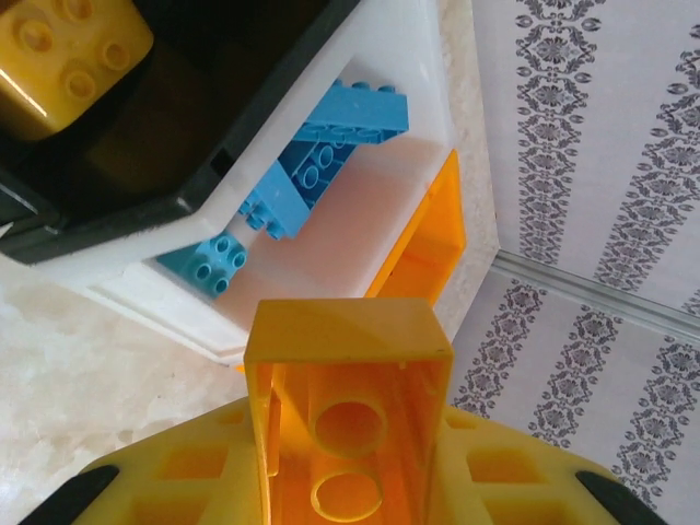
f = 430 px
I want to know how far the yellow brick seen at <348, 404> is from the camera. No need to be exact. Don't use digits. seventy-nine millimetres
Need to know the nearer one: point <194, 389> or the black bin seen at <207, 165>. the black bin seen at <207, 165>
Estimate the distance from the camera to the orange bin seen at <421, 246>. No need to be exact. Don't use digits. three hundred fifty-four millimetres
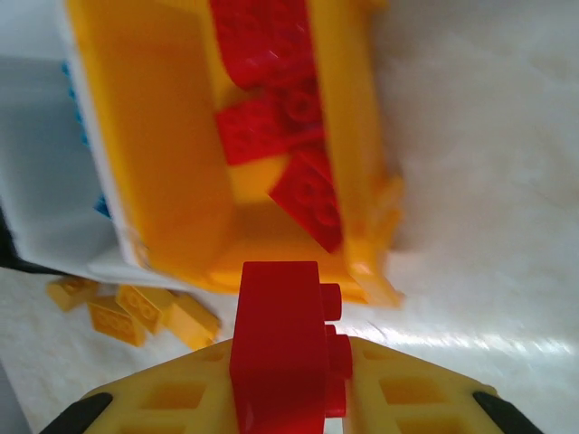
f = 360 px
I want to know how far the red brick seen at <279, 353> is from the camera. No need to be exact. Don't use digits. seventy-three millimetres
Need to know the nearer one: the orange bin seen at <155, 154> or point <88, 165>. the orange bin seen at <155, 154>
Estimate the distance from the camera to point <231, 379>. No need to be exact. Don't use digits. seventy millimetres
